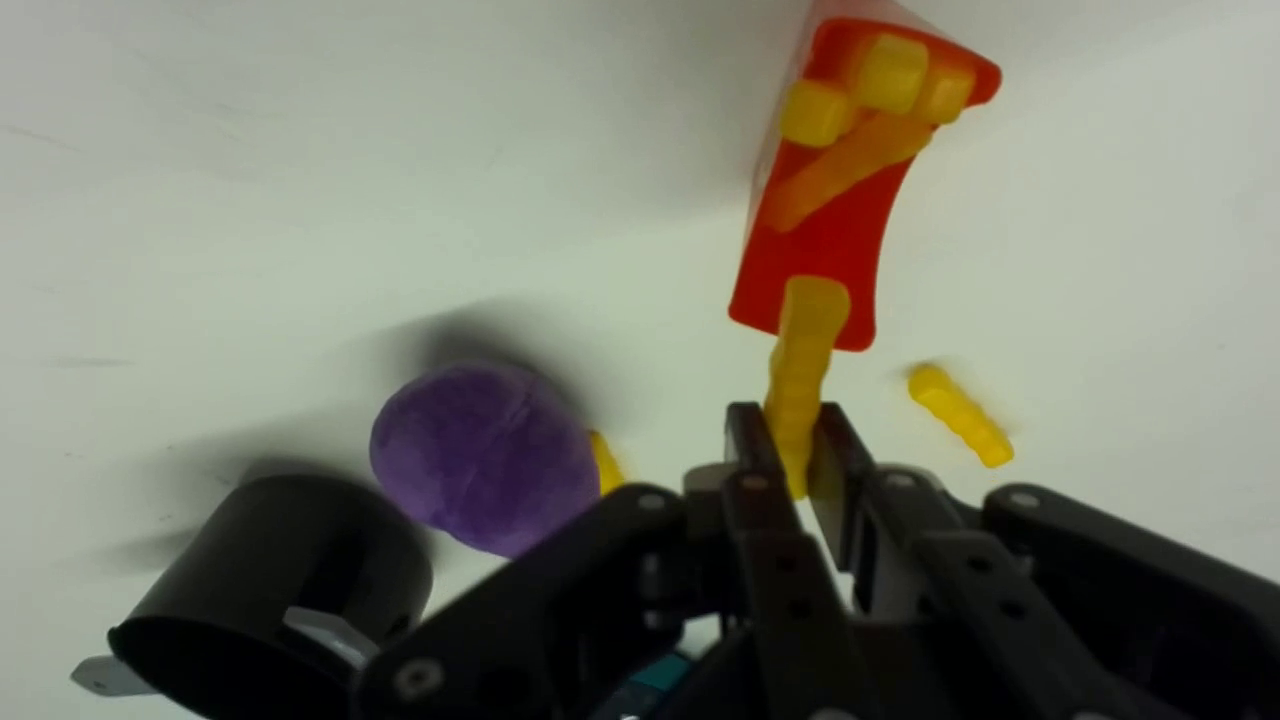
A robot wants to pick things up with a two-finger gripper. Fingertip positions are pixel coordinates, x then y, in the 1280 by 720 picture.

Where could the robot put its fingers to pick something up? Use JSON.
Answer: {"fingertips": [[924, 432], [1002, 389]]}

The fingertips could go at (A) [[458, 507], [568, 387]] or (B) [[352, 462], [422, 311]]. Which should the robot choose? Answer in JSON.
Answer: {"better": "A", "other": "slips"}

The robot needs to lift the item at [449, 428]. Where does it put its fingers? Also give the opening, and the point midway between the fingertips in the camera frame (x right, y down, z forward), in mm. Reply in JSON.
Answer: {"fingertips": [[367, 404], [600, 484]], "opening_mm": 90, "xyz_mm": [-58, 31, 271]}

